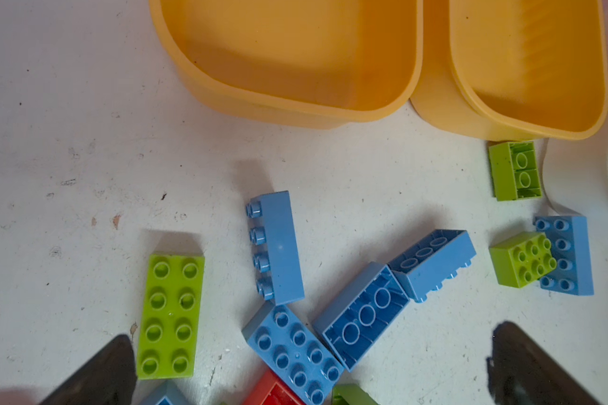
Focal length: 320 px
Prompt: the lime-green studded brick @ column 166, row 349 how wide
Answer in inches.
Response: 1.2 inches wide.

Prompt: In the actual world, the blue lego @ column 276, row 260 is how far from the lime-green studded brick @ column 166, row 349 in inches?
Response: Close to 3.0 inches.

